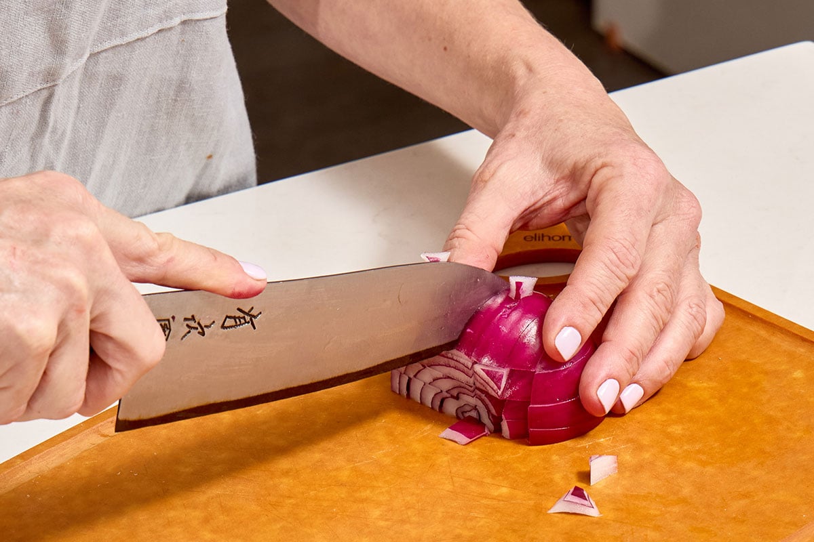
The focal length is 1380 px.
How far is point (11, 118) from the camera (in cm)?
64.2
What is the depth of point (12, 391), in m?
0.434
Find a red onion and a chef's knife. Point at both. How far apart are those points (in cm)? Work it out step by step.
Red onion: pixel (505, 374), depth ≈ 54.5 cm
Chef's knife: pixel (301, 337), depth ≈ 53.0 cm
Offset across the image ≈ 8.1 cm
Depth offset = 54.5 - 53.0 = 1.5 cm
Straight-line distance = √(offset across the image² + depth offset²) = √(8.1² + 1.5²) = 8.2 cm
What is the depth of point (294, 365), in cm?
52.9
